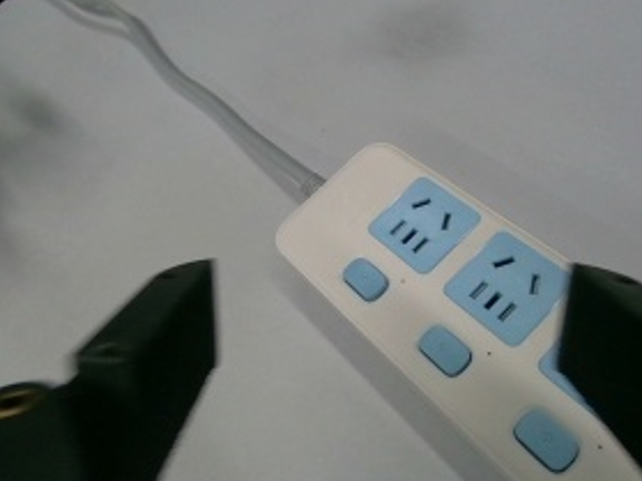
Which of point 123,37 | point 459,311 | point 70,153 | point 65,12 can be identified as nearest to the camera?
point 459,311

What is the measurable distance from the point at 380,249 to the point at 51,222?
0.745 ft

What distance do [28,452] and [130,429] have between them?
13mm

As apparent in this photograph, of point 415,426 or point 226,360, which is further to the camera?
point 226,360

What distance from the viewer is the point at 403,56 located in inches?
11.45

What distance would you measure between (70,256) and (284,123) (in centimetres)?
14.9

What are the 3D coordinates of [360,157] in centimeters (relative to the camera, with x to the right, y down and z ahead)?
(1.8, -3.8, 22.8)

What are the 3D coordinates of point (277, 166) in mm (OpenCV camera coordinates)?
(-24, -40, 278)

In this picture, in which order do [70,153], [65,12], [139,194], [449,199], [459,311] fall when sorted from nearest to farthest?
1. [459,311]
2. [449,199]
3. [139,194]
4. [70,153]
5. [65,12]

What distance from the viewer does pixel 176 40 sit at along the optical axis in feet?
1.23

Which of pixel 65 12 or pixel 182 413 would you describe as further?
pixel 65 12

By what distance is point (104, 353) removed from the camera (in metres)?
0.07

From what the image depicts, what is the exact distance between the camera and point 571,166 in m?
0.22

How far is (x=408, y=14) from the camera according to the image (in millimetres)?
306

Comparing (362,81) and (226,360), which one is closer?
(226,360)

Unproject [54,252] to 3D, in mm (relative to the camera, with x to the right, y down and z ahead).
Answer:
(-161, 7, 306)

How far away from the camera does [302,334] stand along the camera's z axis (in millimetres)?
225

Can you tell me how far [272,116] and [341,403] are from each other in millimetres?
175

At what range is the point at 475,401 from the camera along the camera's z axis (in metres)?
0.16

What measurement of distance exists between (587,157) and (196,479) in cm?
22.1

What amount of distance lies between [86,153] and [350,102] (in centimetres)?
18.5

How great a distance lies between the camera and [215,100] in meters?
0.32

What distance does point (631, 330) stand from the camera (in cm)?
7.7
